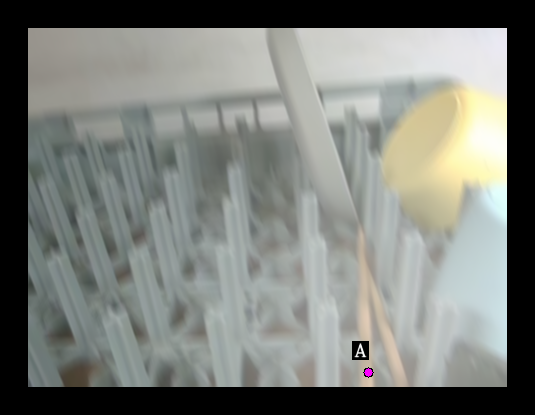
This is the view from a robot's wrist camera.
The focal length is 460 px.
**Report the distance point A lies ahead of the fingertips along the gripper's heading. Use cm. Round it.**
12cm

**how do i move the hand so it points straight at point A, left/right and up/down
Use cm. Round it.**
Right by 8cm, down by 13cm

